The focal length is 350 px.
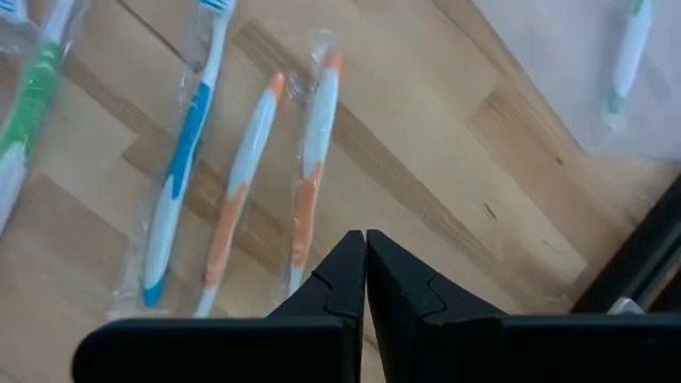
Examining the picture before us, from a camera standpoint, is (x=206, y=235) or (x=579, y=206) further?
(x=579, y=206)

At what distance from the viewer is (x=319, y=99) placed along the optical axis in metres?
0.192

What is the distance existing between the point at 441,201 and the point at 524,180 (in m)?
0.059

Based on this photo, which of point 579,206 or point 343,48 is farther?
point 579,206

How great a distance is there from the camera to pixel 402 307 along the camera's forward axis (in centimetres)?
7.1

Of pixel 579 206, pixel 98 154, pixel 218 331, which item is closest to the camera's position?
pixel 218 331

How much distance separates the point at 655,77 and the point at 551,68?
8.2cm

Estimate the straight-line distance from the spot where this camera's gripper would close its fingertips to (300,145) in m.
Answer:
0.099

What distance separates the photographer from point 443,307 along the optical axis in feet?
0.201

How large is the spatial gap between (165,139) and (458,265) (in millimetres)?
185

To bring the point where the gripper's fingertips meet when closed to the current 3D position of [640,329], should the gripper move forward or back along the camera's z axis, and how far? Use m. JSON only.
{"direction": "back", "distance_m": 0.074}

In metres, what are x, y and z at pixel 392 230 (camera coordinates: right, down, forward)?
(0.032, 0.024, 0.207)

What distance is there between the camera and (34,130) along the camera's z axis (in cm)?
16.5

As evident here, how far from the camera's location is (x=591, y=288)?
0.774 feet

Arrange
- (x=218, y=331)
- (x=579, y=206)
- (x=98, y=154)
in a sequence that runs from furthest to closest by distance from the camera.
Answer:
(x=579, y=206)
(x=98, y=154)
(x=218, y=331)

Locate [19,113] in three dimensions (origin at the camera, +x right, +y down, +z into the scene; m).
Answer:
(-0.151, -0.036, 0.162)

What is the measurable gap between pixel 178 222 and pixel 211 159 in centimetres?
3.8

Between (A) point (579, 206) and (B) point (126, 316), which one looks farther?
(A) point (579, 206)

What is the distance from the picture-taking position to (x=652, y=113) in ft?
0.775

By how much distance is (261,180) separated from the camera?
19.0 centimetres

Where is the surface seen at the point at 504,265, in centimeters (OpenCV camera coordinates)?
(10.9, 4.9, 22.4)

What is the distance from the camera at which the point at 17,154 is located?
16.3 cm

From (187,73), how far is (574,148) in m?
0.241

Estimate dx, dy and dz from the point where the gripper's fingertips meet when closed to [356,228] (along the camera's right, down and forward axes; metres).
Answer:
(0.001, 0.004, 0.094)

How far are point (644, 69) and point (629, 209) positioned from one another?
95mm

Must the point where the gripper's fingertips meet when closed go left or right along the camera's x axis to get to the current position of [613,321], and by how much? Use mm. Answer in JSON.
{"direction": "right", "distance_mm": 18}

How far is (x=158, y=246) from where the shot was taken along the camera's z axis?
17.8 cm
